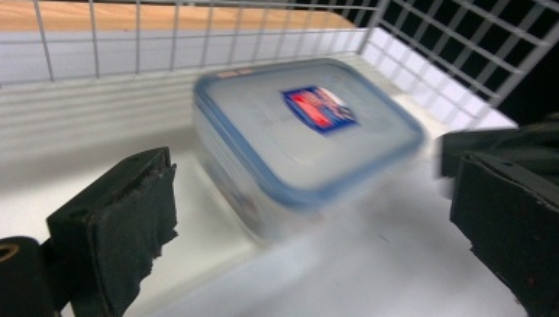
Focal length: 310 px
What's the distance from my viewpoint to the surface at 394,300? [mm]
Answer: ~179 mm
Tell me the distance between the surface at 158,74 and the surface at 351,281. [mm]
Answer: ~195 mm
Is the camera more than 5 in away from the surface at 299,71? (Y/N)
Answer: Y
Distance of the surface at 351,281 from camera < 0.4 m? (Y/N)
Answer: Y
